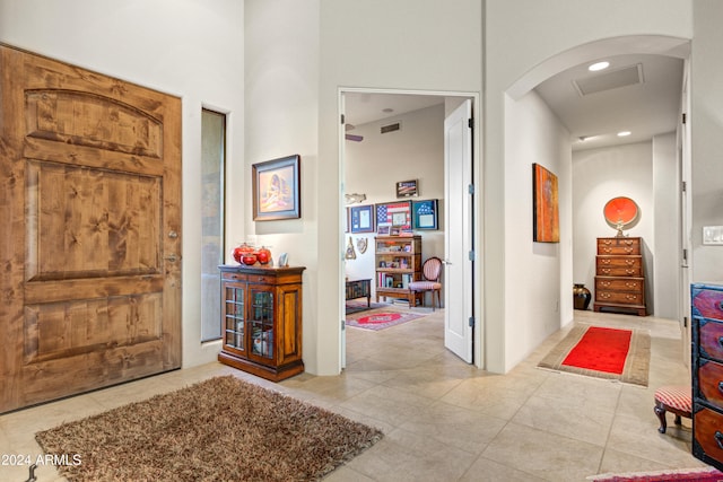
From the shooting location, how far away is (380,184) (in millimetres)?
7965

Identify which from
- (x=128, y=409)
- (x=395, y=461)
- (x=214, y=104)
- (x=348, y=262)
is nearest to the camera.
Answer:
(x=395, y=461)

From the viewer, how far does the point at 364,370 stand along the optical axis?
11.5 ft

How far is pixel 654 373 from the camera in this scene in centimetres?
347

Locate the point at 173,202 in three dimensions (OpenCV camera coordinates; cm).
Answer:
(-176, -36, 352)

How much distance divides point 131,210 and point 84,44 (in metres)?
1.35

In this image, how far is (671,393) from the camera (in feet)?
7.84

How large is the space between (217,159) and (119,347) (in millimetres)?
2014

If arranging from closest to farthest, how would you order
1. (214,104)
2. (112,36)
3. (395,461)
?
(395,461) → (112,36) → (214,104)

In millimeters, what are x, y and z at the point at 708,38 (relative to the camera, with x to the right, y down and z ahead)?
(2271, -1322, 2455)

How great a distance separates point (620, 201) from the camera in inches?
265

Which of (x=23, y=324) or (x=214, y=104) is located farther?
(x=214, y=104)

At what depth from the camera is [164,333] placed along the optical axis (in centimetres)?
344

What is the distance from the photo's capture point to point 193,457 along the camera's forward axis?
2031 mm

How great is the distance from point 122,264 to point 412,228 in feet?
17.2

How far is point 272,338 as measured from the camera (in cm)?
330

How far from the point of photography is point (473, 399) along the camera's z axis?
9.36ft

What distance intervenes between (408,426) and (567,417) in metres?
1.13

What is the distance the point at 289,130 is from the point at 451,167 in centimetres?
175

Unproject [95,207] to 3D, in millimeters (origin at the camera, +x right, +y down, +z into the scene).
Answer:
(-2161, -275, 3051)

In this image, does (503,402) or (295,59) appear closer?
(503,402)

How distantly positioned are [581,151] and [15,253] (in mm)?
8168

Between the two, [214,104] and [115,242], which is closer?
[115,242]
